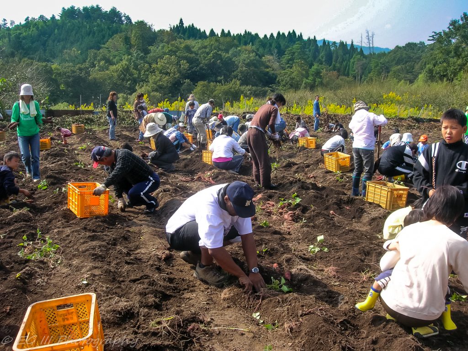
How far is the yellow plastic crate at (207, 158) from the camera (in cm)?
961.7
